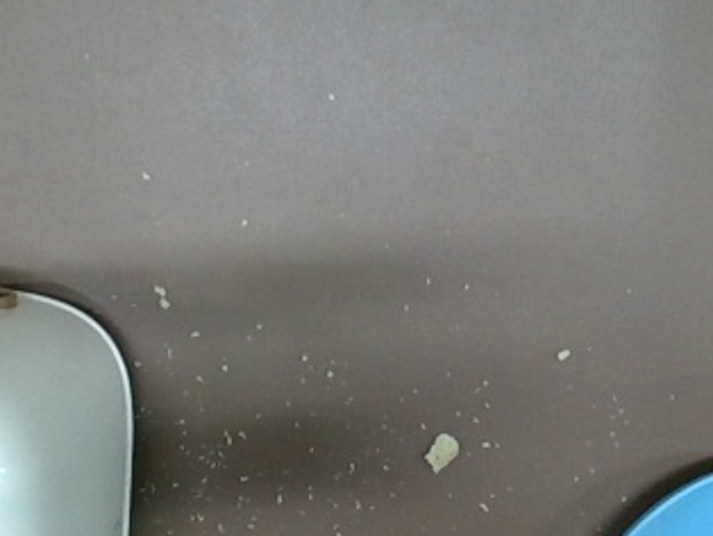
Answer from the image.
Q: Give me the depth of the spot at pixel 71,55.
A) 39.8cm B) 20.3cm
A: A
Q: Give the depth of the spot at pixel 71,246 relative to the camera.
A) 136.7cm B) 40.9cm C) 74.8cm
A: B
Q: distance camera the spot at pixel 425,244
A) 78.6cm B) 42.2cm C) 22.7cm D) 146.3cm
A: B
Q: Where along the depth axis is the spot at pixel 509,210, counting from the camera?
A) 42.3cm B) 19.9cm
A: A
